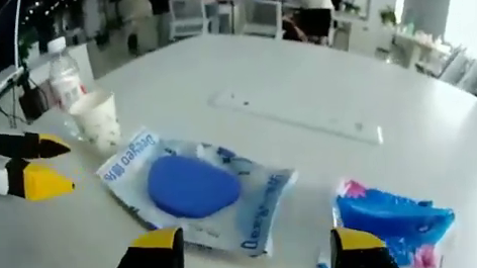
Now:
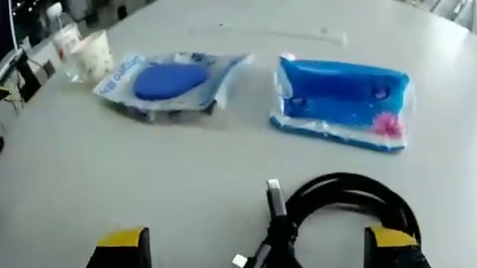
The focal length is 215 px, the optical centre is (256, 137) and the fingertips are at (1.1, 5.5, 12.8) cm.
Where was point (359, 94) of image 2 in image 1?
[405, 230]
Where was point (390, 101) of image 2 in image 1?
[431, 233]
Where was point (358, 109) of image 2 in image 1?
[402, 245]
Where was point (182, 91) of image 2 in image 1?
[212, 210]
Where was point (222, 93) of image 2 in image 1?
[270, 237]
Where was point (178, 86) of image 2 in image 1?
[206, 202]
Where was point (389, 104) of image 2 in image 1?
[429, 236]
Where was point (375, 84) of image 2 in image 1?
[422, 222]
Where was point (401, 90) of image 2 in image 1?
[445, 227]
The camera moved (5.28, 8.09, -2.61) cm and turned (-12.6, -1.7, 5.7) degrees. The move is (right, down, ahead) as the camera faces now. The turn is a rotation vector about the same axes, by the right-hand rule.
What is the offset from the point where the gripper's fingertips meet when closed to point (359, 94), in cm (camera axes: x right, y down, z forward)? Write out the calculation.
Match in image 1: (405, 230)
Lens distortion: too large to triangulate
Depth by eye ≈ 18.8 cm
Right of the camera ≈ 10.0 cm
Down from the camera ≈ -4.2 cm
From the fingertips = (right, down, depth) - fingertips = (10.0, -4.2, 18.8) - (1.1, 5.5, 12.8) = (8.9, -9.7, 6.0) cm
Is that point where the fingertips would close? no
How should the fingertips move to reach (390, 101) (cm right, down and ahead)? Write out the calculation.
Match in image 1: (431, 233)
Lens distortion: too large to triangulate
Depth by eye ≈ 18.1 cm
Right of the camera ≈ 13.3 cm
Down from the camera ≈ -3.6 cm
From the fingertips = (right, down, depth) - fingertips = (13.3, -3.6, 18.1) - (1.1, 5.5, 12.8) = (12.2, -9.1, 5.3) cm
Is that point where the fingertips would close? no
